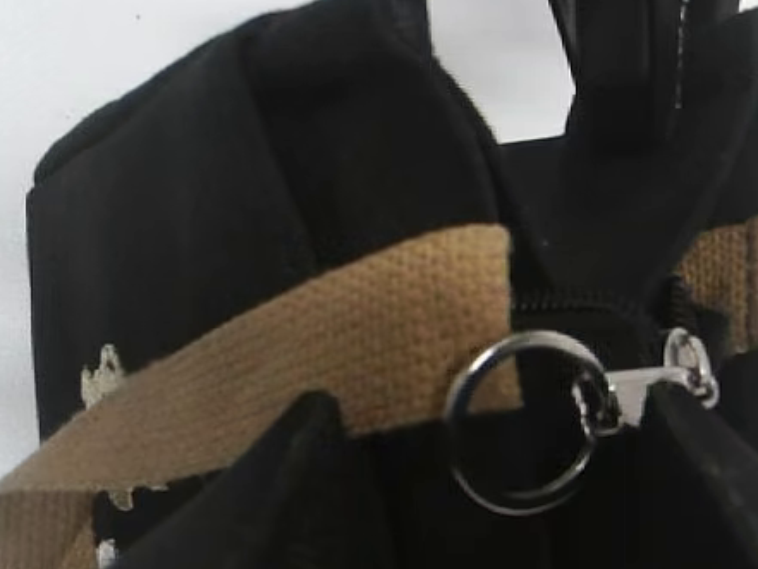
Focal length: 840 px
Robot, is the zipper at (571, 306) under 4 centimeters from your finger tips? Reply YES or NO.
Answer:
YES
